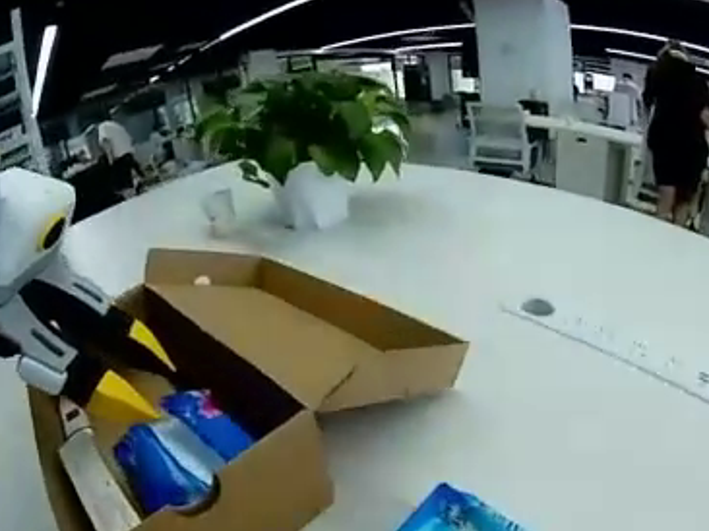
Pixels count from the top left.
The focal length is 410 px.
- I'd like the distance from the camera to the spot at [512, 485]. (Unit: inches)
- I'd estimate 9.4 in.
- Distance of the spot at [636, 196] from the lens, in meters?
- Roughly 2.434 m.
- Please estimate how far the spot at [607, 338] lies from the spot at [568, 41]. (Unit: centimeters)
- My estimate is 589.8 cm.
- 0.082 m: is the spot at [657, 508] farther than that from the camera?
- Yes
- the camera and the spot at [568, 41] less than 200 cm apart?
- No
